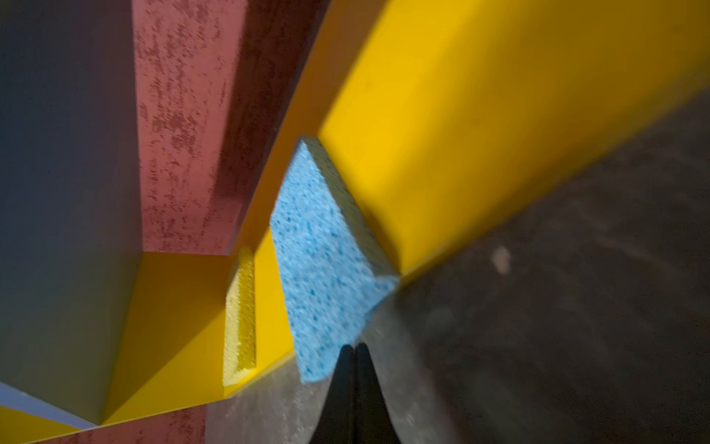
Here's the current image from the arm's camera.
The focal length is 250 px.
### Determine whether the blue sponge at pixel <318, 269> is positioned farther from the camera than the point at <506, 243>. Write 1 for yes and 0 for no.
1

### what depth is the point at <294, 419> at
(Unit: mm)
approximately 180 millimetres

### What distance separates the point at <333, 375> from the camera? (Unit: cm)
approximately 7.6 centimetres

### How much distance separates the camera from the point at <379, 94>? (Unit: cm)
approximately 12.0 centimetres

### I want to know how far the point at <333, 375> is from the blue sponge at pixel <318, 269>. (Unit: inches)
approximately 2.1 inches

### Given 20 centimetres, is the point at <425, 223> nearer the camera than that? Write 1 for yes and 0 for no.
1

